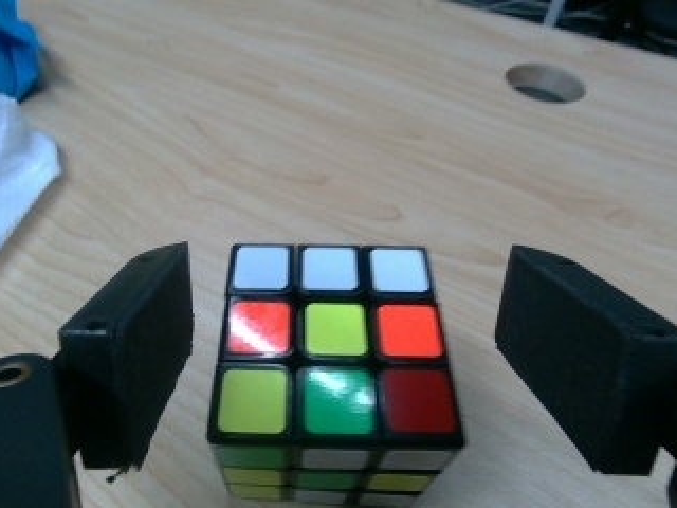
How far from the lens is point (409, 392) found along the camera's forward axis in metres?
0.09

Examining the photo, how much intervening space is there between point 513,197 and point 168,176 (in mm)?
171

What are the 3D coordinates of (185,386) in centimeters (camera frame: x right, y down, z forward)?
(-5.4, 4.6, 15.6)

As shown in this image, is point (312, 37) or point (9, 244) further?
point (312, 37)

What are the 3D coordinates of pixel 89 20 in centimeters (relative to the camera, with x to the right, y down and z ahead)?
(-18.9, -17.9, 33.3)

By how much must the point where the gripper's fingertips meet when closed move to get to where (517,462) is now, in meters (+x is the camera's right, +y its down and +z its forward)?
(0.057, 0.058, 0.038)

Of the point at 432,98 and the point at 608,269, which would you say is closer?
the point at 608,269

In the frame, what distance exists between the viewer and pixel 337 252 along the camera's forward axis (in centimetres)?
10.9

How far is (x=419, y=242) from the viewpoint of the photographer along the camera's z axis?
20.9 centimetres

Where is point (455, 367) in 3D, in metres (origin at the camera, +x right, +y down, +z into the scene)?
(0.042, 0.041, 0.171)

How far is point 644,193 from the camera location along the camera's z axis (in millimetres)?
241

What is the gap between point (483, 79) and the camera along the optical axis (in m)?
0.31

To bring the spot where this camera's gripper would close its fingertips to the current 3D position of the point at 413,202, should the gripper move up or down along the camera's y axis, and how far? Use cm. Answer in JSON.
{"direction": "up", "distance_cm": 3.3}

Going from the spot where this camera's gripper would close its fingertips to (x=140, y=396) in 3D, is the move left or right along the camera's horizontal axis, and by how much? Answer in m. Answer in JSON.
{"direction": "left", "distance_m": 0.032}

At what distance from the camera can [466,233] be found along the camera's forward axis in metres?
0.21

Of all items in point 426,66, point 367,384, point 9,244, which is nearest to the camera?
point 367,384

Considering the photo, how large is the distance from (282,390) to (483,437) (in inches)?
3.81

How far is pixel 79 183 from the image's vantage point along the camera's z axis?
21.8 centimetres

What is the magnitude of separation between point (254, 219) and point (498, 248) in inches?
4.33

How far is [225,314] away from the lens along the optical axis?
9.5cm

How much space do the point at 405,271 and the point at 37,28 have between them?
1.191 ft

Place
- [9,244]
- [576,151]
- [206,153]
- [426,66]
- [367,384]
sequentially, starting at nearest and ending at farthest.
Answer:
[367,384] → [9,244] → [206,153] → [576,151] → [426,66]

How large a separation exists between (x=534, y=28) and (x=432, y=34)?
0.265ft

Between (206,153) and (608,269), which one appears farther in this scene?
(206,153)

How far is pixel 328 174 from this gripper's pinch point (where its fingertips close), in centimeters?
13.1

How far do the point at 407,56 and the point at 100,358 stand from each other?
0.31m

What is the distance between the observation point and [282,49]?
31.8 centimetres
